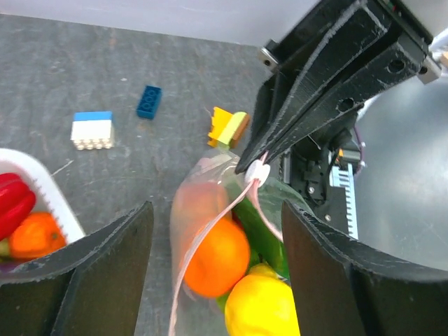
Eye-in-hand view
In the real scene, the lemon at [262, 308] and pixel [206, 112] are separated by 41.8 centimeters, point to point.
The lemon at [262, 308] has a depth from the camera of 25.3 centimeters.
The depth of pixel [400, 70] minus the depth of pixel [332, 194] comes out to -37.4 centimeters.
